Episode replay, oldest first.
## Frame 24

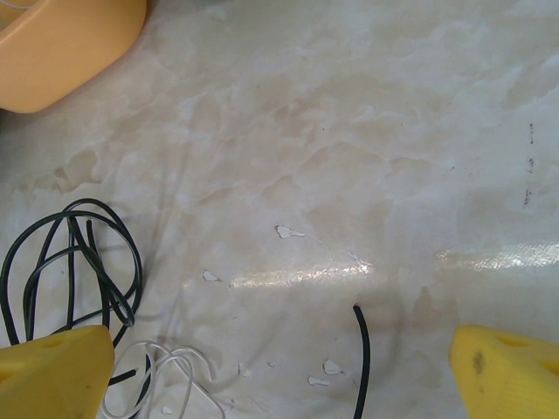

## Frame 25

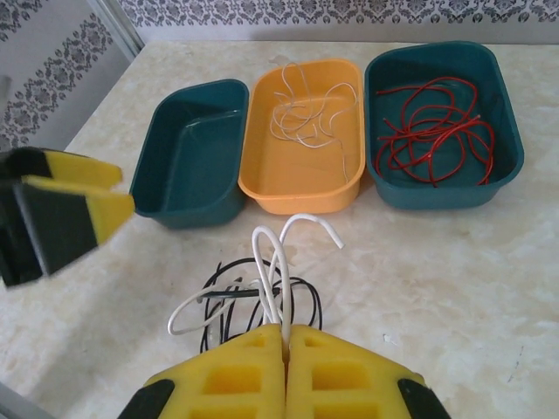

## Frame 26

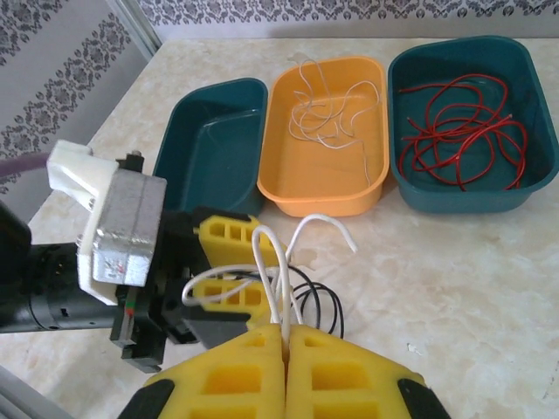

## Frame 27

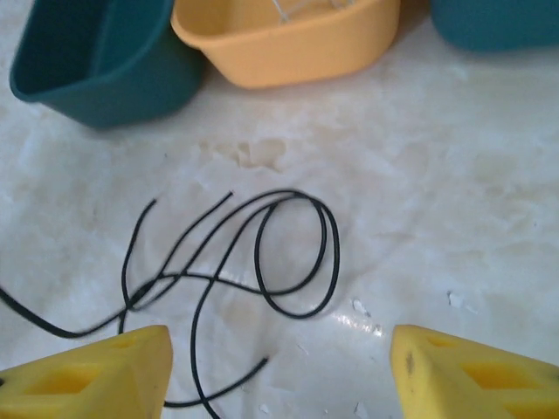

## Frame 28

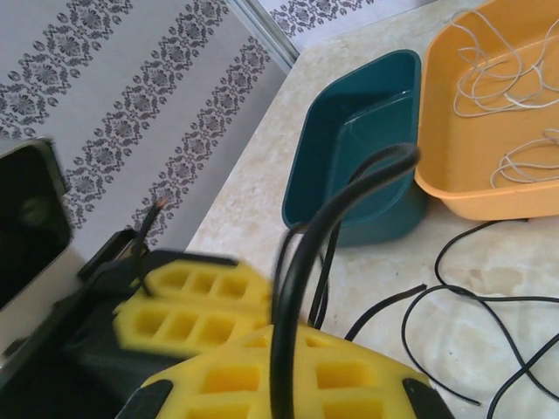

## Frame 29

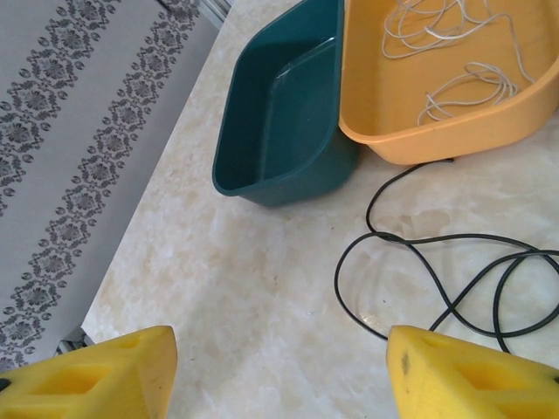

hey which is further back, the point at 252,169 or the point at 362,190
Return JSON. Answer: {"value": "point at 252,169"}
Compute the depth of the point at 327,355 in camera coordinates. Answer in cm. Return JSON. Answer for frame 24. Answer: {"value_cm": 17.1}
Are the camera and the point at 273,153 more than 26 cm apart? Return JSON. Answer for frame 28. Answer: {"value": true}
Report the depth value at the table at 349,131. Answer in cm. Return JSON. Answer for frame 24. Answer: {"value_cm": 18.1}
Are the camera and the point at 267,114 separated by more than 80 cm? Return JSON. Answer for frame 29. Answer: {"value": false}
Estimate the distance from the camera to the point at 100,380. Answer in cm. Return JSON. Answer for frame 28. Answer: {"value_cm": 11.7}
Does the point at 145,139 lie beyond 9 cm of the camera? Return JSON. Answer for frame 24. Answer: {"value": true}
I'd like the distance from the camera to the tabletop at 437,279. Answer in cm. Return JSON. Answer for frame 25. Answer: {"value_cm": 38.3}
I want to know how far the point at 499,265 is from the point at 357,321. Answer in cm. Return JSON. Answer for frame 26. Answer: {"value_cm": 16.3}
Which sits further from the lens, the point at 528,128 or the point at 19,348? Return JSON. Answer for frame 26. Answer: {"value": "point at 19,348"}
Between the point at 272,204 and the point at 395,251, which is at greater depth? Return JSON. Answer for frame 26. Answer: {"value": "point at 272,204"}
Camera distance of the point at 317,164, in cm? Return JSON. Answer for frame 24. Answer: {"value_cm": 18.5}
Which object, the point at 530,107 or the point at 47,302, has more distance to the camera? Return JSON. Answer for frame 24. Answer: {"value": "point at 47,302"}
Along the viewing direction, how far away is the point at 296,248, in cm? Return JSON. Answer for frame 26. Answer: {"value_cm": 44.4}
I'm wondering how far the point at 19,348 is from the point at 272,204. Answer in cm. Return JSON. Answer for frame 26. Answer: {"value_cm": 41.7}
